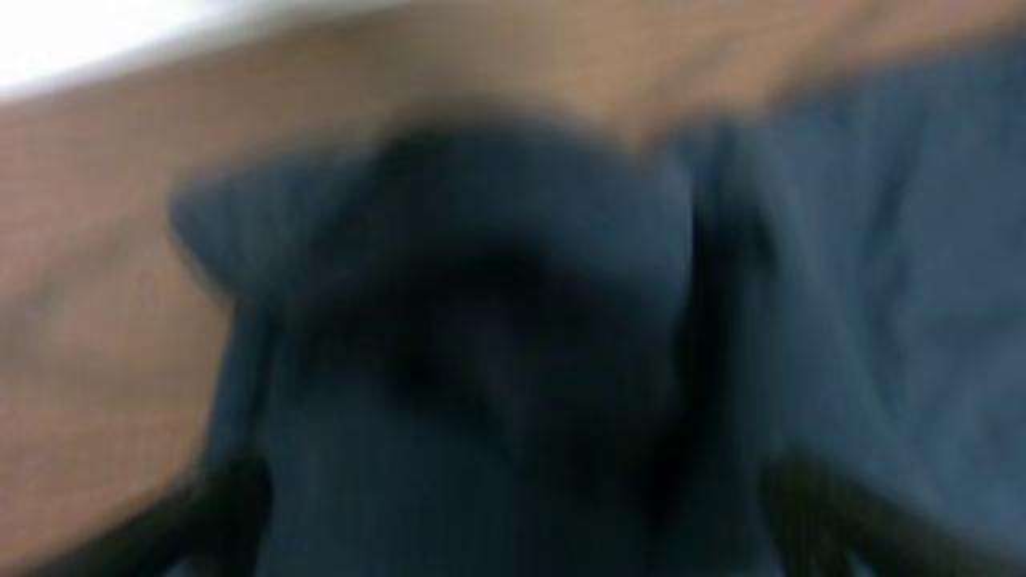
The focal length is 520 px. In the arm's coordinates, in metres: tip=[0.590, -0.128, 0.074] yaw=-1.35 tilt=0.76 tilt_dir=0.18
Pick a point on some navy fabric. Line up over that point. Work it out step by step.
Navy fabric: at (561, 326)
Spot straight below the gripper: (505, 464)
Gap right in the image ~ 0.018 m
Gap up in the image ~ 0.044 m
Image right, in the arm's axes = (cos(yaw), sin(yaw)) = (cos(-1.35), sin(-1.35)) = (0.219, -0.976)
Image up, in the arm's axes = (-sin(yaw), cos(yaw)) = (0.976, 0.219)
Move = gap right * image right + gap up * image up = 0.018 * (0.219, -0.976) + 0.044 * (0.976, 0.219) = (0.047, -0.008) m
Goal = tip + move = (0.590, -0.128) + (0.047, -0.008) = (0.637, -0.136) m
Length of the move = sqrt(0.047**2 + (-0.008)**2) = 0.048 m
Already lined up (within 0.02 m)? 0.048 >= 0.02, so no
